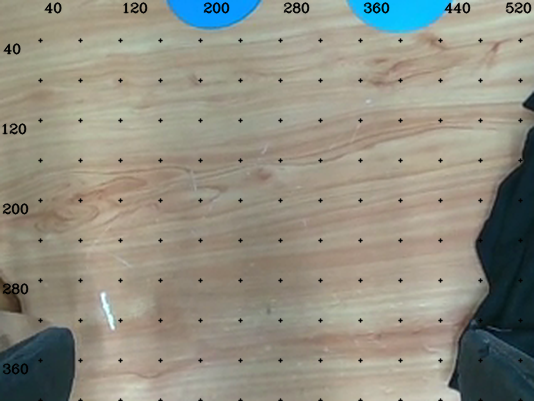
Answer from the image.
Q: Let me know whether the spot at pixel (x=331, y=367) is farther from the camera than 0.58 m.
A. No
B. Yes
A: A.
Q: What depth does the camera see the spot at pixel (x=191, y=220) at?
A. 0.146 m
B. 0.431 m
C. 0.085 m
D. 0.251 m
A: B.
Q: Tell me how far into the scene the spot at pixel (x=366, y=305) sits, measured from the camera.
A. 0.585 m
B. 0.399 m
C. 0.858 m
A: B.
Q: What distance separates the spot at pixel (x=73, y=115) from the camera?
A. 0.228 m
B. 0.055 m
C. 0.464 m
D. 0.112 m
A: C.
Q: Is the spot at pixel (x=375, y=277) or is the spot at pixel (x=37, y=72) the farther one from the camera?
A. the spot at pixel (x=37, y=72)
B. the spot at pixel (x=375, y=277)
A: A.
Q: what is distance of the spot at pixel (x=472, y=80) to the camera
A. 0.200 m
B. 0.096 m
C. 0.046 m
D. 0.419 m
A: D.
